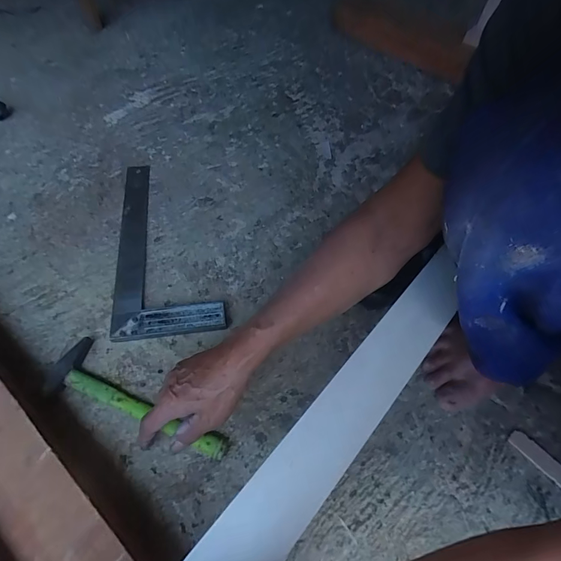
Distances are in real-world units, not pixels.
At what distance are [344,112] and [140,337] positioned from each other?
65.7 cm

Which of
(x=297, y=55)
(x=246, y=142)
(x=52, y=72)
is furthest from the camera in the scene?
(x=297, y=55)

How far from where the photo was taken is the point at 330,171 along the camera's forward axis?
0.704 metres

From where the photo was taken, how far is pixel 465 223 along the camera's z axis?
22.4 centimetres

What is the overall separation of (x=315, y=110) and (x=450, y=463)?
714mm

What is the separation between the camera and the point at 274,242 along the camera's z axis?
595 mm

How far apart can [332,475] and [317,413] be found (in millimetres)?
54

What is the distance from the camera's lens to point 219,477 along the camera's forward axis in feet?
1.361

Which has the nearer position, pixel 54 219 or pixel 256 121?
pixel 54 219

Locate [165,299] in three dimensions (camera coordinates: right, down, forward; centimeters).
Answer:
(-17.0, 2.8, 52.8)

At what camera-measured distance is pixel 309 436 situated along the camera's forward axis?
340mm

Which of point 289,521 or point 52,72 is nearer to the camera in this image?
point 289,521

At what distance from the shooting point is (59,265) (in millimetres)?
545

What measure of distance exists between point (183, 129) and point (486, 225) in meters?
0.676

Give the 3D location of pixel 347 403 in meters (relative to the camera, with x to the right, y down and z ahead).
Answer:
(0.068, 0.123, 0.358)

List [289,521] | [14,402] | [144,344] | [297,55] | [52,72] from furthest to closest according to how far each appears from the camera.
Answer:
[297,55]
[52,72]
[144,344]
[14,402]
[289,521]

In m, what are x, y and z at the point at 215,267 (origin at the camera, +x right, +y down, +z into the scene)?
(-0.102, -0.020, 0.563)

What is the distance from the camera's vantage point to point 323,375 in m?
0.486

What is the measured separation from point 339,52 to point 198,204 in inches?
24.98

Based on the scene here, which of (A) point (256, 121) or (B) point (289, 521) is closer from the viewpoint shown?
(B) point (289, 521)

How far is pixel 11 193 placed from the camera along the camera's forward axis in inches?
24.16

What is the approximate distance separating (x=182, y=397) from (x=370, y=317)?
28.9 cm

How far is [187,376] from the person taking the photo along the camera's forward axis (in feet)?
1.284
